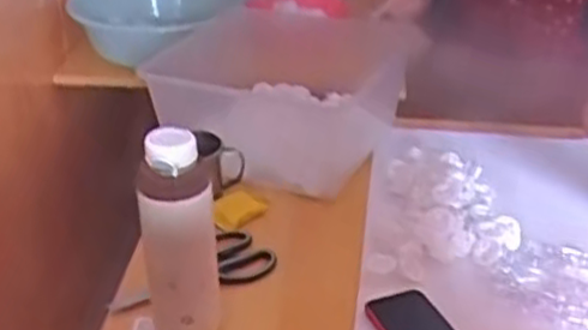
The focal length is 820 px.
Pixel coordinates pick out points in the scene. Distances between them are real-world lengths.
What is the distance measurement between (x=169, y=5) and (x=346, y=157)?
56.5 cm

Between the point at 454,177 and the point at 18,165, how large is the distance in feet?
2.159

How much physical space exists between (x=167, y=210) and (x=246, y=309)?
0.176 metres

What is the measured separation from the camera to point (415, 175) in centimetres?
107.9

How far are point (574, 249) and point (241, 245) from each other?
15.62 inches

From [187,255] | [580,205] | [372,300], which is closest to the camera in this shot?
[187,255]

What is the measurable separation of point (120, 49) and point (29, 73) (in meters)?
0.155

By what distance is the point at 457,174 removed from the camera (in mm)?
1053

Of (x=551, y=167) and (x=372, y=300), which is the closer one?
(x=372, y=300)

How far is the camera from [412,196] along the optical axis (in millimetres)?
1048

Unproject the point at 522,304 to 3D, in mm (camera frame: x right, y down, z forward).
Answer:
(245, 149, 875)

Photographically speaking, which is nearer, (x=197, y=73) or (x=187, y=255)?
(x=187, y=255)

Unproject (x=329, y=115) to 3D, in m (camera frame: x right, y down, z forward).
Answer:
(0.049, -0.068, 1.134)

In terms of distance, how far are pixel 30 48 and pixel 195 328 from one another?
72.4 cm

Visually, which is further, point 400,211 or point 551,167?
point 551,167

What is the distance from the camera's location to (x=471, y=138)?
1.237 meters

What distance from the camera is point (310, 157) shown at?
1136 mm

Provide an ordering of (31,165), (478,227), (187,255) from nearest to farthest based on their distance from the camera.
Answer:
(187,255), (478,227), (31,165)

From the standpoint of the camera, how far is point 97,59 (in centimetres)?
153.6

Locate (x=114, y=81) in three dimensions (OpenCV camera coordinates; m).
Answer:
(-0.335, -0.157, 1.551)

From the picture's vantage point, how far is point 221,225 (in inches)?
39.84

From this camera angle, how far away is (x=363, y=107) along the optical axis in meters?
1.315

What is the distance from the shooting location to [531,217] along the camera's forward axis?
1080mm
